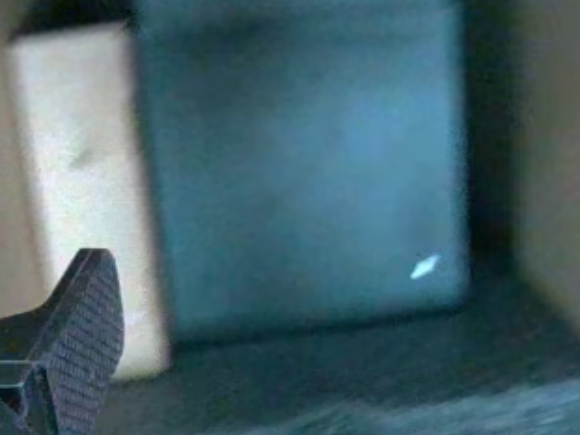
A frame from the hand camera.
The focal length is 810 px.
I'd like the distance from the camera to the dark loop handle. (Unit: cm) I can't tell, because I don't see any dark loop handle.
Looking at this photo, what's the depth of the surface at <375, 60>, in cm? 42.2 cm
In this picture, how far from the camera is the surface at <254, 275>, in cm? 44.4 cm
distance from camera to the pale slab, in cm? 40.8 cm
